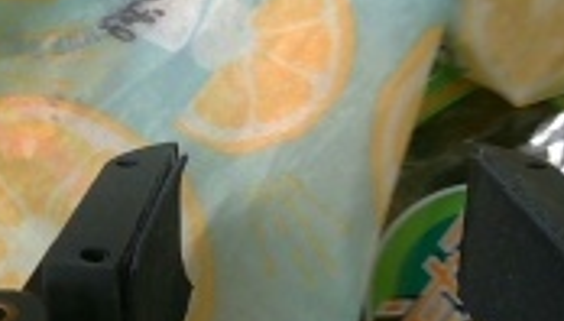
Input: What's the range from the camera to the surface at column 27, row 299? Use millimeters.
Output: 73 millimeters.
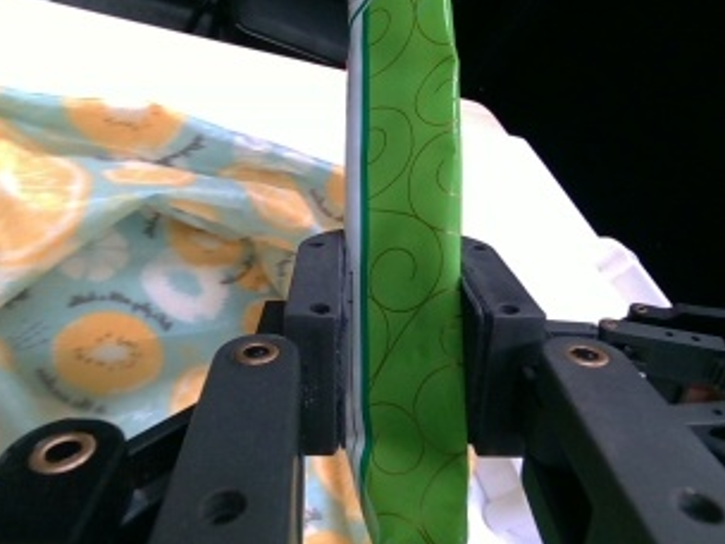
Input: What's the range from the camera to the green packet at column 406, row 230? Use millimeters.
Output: 94 millimeters.
